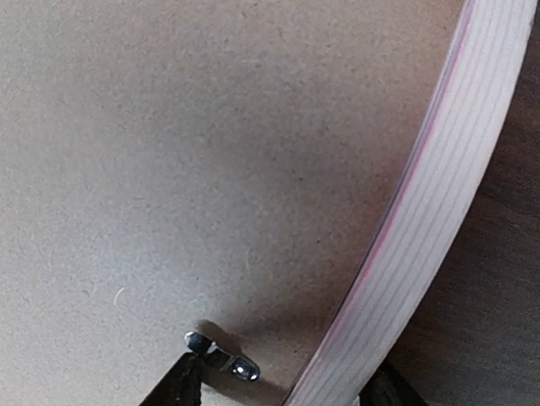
1. What's the as-the-crow-flies distance from the spot at pixel column 528, row 118 to the spot at pixel column 407, row 343?
A) 0.04 meters
B) 0.07 meters
B
2. In this picture, how far from the camera is the spot at pixel column 528, row 118?
A) 0.07 meters
B) 0.14 meters
C) 0.04 meters
A
3. Estimate depth: the spot at pixel column 180, row 333.
A) 0.06 meters
B) 0.10 meters
C) 0.03 meters
B
4. The spot at pixel column 407, row 343 — depth?
A) 0.15 meters
B) 0.25 meters
C) 0.42 meters
D) 0.09 meters
D
5. Along the viewing direction, how far away is the spot at pixel column 538, row 89?
A) 0.01 meters
B) 0.02 meters
C) 0.07 meters
D) 0.03 meters
C
6. Give an estimate of the distance between the spot at pixel column 394, row 149 and the spot at pixel column 538, row 89.
A) 0.05 meters
B) 0.03 meters
C) 0.01 meters
A
7. Depth estimate for the spot at pixel column 362, row 288, please.
A) 0.04 meters
B) 0.32 meters
C) 0.15 meters
D) 0.07 meters
D
